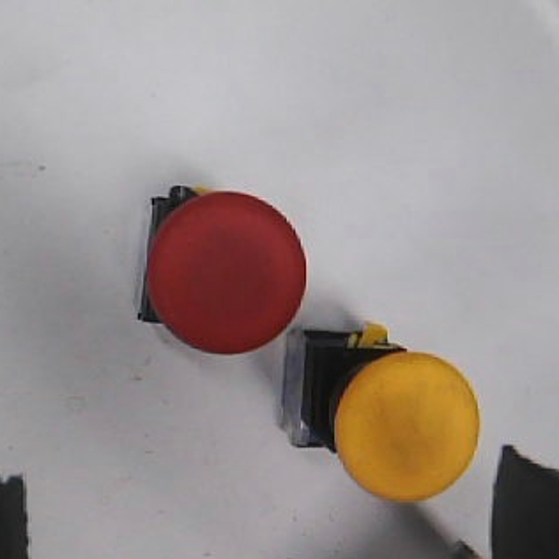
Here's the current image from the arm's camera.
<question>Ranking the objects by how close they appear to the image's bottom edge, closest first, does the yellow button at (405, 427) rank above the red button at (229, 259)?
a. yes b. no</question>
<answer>a. yes</answer>
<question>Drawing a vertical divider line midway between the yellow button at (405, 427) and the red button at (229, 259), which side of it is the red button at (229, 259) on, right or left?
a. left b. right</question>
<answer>a. left</answer>
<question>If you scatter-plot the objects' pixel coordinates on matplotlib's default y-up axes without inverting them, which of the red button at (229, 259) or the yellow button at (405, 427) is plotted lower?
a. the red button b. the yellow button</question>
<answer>a. the red button</answer>
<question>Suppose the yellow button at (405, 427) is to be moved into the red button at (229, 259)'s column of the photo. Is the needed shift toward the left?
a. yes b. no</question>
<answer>a. yes</answer>
